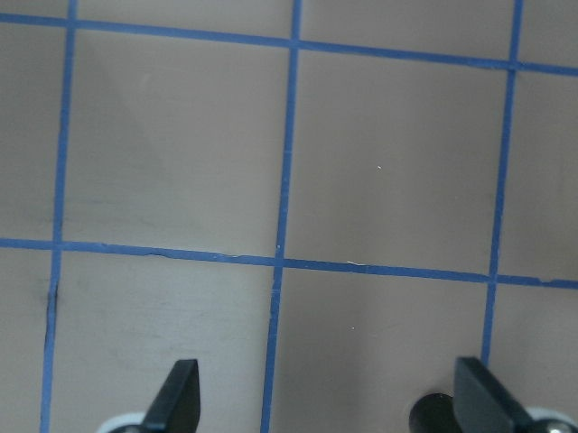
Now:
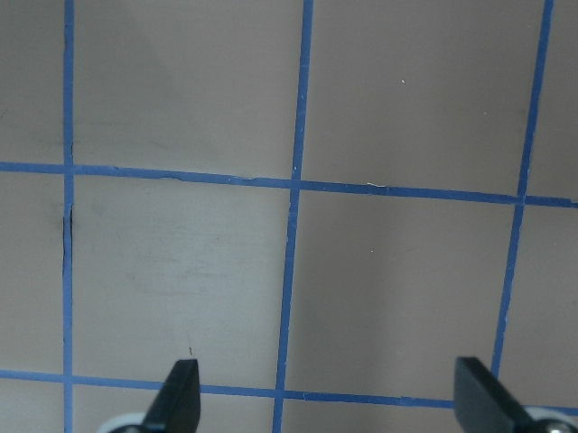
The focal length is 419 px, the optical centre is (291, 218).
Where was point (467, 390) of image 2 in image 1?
on the gripper
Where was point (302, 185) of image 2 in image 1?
[286, 263]
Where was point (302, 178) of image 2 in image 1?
[286, 256]
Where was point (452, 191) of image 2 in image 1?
[428, 270]
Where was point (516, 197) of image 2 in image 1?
[488, 276]
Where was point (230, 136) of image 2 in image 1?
[217, 216]
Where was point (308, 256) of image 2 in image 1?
[290, 332]
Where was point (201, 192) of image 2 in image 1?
[187, 269]
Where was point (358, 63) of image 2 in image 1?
[338, 151]
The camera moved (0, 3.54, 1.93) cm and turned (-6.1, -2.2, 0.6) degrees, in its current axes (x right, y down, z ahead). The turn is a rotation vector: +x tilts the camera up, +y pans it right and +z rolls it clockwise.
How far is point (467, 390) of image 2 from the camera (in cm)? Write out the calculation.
Same point in image 1: it moves with the camera, so can't triangulate
Depth by eye ~ 13.5 cm
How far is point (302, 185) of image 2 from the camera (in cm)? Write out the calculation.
Same point in image 1: (286, 263)
Lens distortion: small
Corrected for the turn = (286, 263) rotated by (6.1, 2.2, -0.6) degrees = (302, 218)
Disparity in y = 218 - 185 = 33 px
Pixels from centre = 218 - 218 = 0 px
Depth = (focal length * move down - pixels from centre * move ahead) / disparity = (419 * 3.54 - 0 * 1.93) / 33 = (1483.26 - 0) / 33 = 1483.26 / 33 = 44.9 cm
